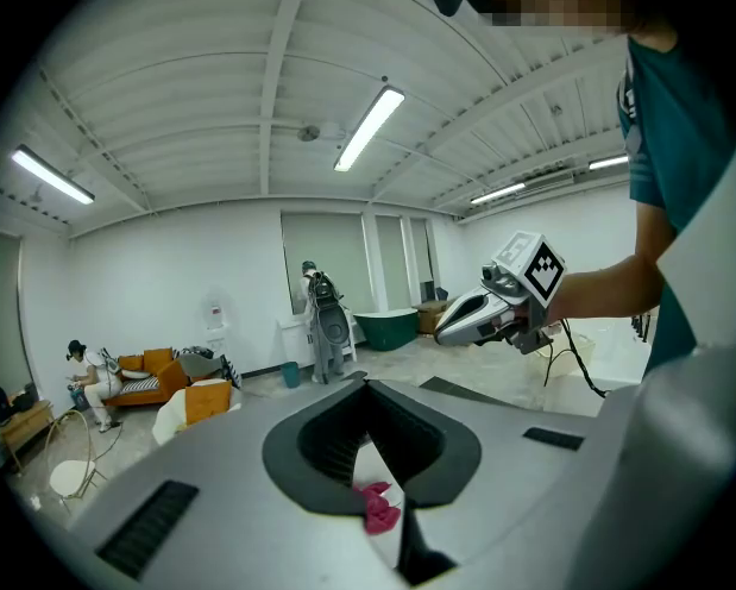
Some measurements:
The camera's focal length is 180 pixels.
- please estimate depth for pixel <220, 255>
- 230.9 cm
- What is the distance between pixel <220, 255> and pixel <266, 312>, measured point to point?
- 118.0 cm
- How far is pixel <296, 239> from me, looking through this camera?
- 301.8 cm
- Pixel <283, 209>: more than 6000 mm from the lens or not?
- no
